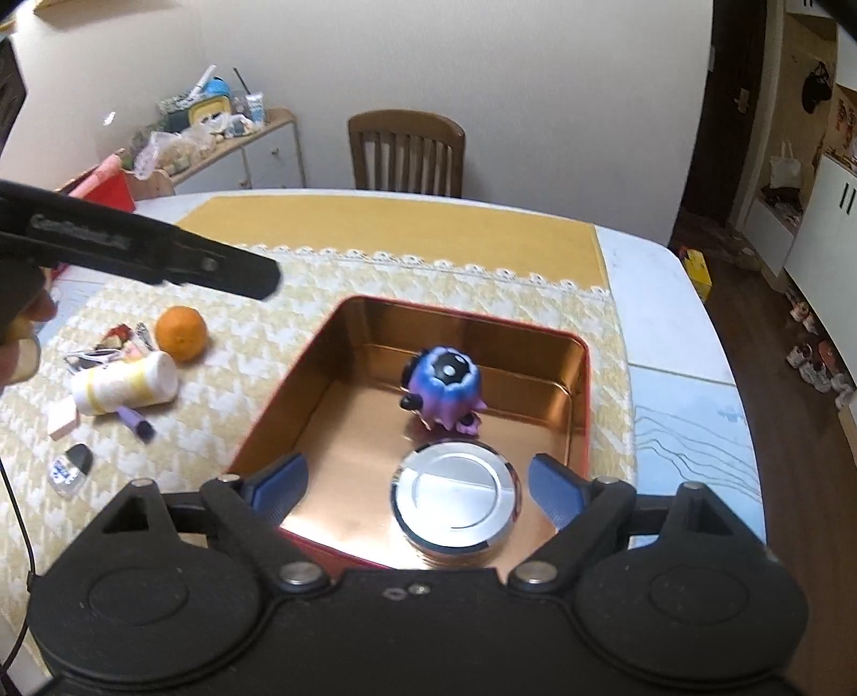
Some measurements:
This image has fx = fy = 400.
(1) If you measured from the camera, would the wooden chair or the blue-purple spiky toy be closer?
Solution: The blue-purple spiky toy, I think.
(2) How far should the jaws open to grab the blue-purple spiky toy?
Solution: Around 5.2 cm across.
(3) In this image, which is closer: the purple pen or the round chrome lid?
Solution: The nearer one is the round chrome lid.
